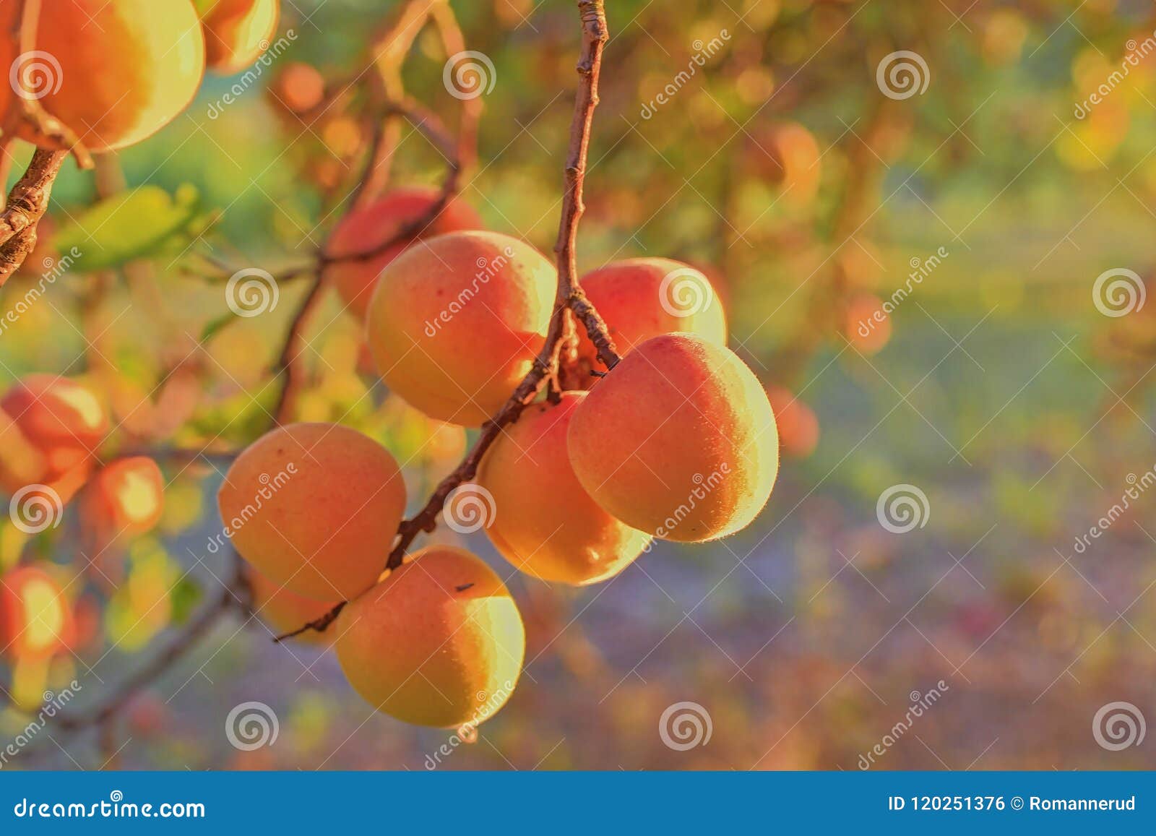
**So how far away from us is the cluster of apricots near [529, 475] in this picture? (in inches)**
15.3 inches.

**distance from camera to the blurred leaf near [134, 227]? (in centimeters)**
46.9 centimeters.

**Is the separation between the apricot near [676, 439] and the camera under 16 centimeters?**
No.

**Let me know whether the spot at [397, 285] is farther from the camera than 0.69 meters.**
No.

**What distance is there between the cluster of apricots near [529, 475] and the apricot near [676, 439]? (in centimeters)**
4.8 centimeters.

